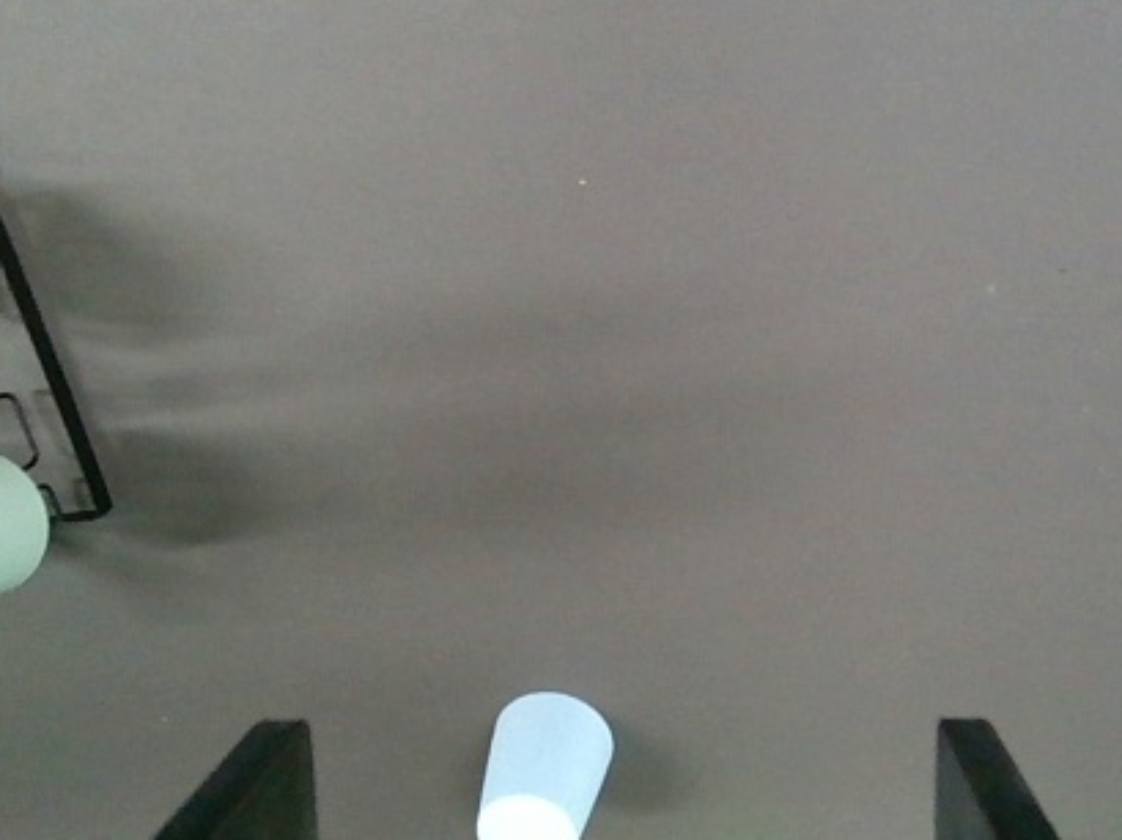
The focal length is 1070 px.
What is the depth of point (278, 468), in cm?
61.7
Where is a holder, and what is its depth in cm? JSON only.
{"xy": [23, 352], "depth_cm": 60.1}
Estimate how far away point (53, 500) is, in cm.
63.4
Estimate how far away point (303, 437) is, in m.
0.609
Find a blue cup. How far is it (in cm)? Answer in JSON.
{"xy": [544, 780], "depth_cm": 59.1}
